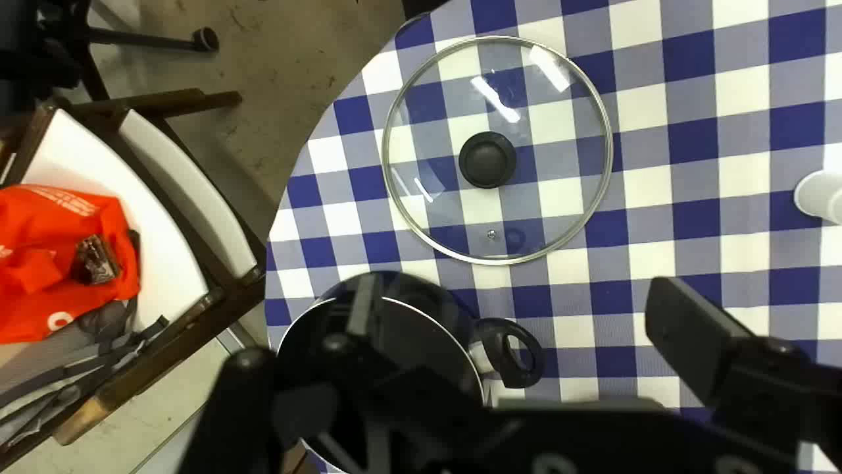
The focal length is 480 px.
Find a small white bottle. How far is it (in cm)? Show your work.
Location: (819, 196)
Endpoints: (817, 171), (817, 216)
Size in the image = 216 - 171 = 45 px
Real size ≈ 4.4 cm
Distance = focal length × real size / size in the image = 480 × 4.4 / 45 = 46.9 cm
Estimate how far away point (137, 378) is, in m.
0.780
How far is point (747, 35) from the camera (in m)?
0.449
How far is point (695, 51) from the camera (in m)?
0.463
